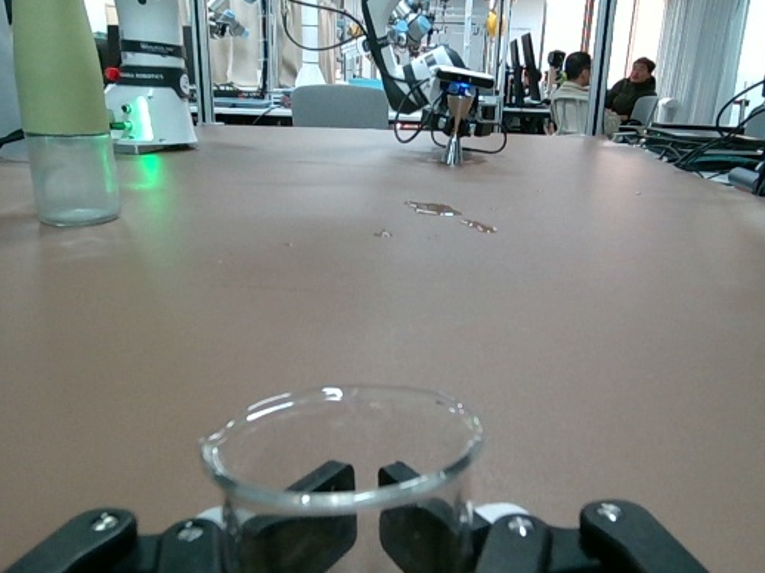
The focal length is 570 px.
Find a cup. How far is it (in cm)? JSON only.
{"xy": [343, 482], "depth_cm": 13.8}
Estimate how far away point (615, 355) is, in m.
0.312
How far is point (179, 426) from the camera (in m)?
0.237
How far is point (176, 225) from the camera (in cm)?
55.1
